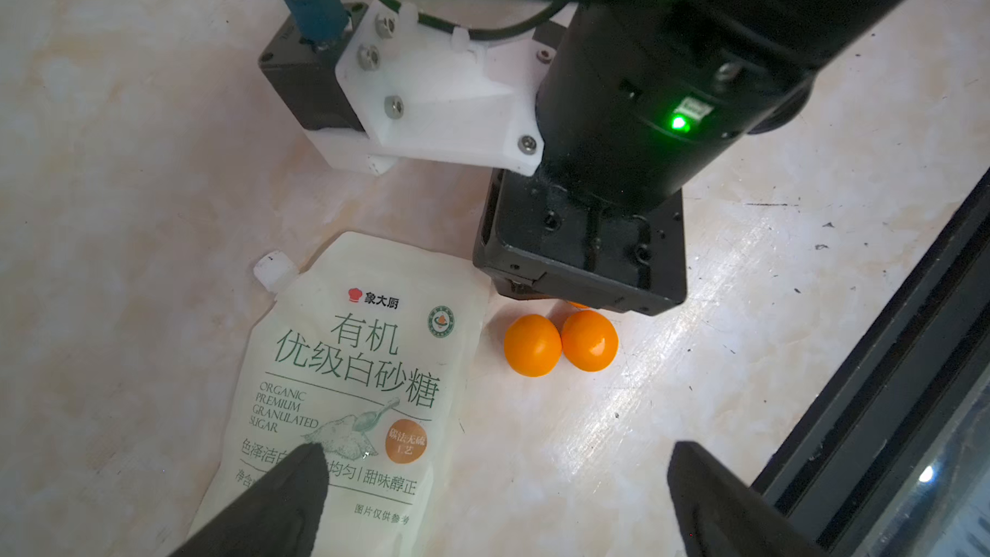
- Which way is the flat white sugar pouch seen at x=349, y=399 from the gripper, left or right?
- Easy: left.
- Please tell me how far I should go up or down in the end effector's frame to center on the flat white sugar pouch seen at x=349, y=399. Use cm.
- Go 8.7 centimetres down.
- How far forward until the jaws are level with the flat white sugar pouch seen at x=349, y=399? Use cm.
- Still 10.4 centimetres.
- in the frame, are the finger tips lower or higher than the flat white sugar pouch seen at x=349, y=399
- The finger tips are lower in the frame.
